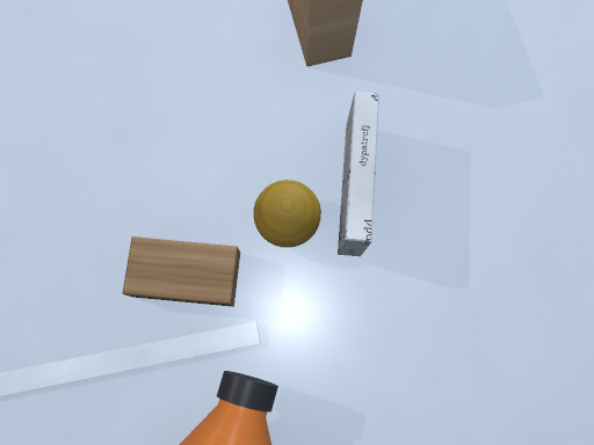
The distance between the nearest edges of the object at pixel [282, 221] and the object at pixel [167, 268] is 1.5 centimetres.
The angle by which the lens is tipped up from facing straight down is 13 degrees.
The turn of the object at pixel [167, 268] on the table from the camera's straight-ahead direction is 87 degrees.
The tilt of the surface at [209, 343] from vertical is 90 degrees.
